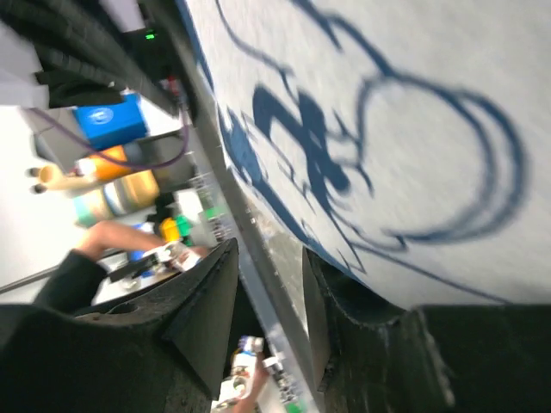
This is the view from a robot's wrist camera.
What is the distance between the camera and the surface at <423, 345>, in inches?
The depth is 1.3 inches.
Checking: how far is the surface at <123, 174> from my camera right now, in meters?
I'd say 2.765 meters.
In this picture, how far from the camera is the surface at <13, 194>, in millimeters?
The surface at <13, 194> sits about 2447 millimeters away.
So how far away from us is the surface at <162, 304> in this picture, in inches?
3.1 inches.
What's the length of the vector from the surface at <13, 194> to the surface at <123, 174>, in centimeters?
Approximately 75.8 centimeters.
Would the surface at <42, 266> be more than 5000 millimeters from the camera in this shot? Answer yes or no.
no
